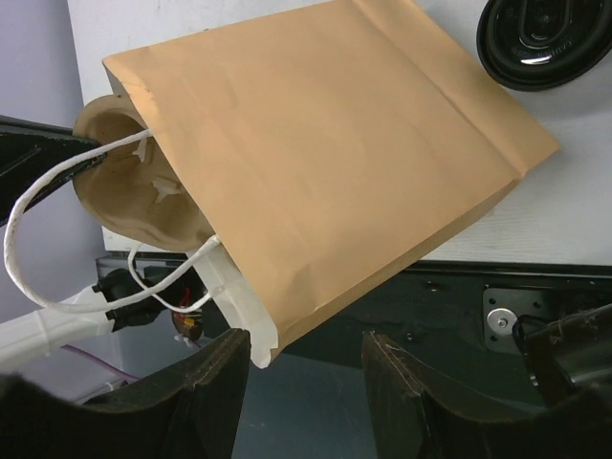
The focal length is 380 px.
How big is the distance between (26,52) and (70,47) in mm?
80

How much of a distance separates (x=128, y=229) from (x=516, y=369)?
0.251 metres

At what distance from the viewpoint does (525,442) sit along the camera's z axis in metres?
0.065

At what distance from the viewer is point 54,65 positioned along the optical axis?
0.776 m

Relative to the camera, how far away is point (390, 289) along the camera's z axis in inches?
18.15

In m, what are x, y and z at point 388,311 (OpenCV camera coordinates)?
(0.106, 0.104, 0.470)

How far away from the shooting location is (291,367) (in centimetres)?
58.9

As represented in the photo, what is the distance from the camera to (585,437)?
0.054 meters

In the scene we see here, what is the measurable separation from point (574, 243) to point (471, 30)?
0.219m

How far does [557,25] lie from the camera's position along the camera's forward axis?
24.3 cm

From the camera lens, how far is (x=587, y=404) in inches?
2.02

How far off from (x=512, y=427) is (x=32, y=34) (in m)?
0.983

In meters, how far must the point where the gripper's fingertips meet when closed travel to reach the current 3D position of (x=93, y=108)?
0.180

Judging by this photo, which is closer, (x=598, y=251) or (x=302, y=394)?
(x=598, y=251)

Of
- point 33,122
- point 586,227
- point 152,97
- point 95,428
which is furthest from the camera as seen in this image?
point 586,227

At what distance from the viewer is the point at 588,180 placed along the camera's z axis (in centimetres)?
33.3

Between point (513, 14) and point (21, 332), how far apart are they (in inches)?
24.50

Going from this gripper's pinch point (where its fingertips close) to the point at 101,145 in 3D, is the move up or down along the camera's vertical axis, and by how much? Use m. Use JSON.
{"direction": "up", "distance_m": 0.072}

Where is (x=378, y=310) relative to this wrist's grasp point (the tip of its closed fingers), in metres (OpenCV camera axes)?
(0.097, 0.086, 0.331)

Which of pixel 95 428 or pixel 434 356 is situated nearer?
pixel 95 428

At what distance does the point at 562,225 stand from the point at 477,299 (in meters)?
0.109

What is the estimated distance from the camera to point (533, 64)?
25.6 cm

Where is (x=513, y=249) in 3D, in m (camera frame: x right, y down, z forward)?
(0.210, 0.021, 0.374)

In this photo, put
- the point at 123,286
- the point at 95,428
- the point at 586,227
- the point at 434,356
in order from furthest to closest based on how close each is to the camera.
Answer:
the point at 123,286, the point at 586,227, the point at 434,356, the point at 95,428

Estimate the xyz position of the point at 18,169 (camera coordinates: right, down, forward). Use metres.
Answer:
(-0.178, -0.036, 0.231)

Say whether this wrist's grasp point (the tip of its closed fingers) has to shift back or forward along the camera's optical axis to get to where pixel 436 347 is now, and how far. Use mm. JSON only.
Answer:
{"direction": "back", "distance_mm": 40}

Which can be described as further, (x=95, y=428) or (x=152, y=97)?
(x=152, y=97)
